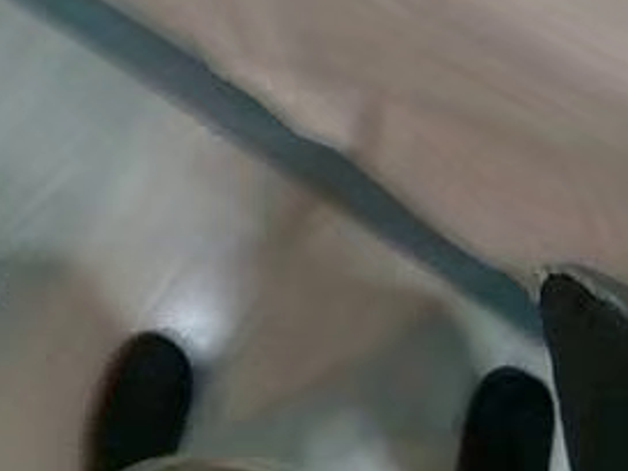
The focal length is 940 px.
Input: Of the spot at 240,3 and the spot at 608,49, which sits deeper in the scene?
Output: spot at 240,3
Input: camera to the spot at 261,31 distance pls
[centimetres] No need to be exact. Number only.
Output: 34
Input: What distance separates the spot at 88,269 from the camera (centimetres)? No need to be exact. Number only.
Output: 67
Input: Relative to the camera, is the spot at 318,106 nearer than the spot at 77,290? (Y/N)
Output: Y
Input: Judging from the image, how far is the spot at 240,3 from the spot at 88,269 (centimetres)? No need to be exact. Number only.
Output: 38
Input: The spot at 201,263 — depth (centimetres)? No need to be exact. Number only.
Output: 69
